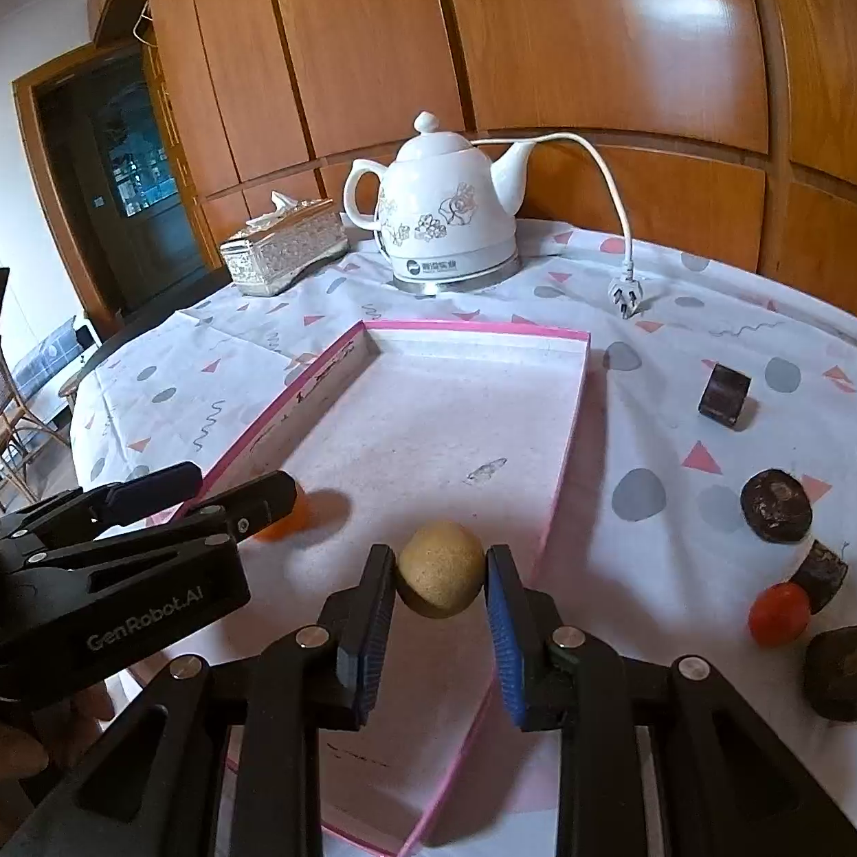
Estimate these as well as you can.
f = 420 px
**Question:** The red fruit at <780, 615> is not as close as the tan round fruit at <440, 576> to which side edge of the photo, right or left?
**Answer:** left

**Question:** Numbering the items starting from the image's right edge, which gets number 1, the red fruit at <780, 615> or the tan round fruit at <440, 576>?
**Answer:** the red fruit

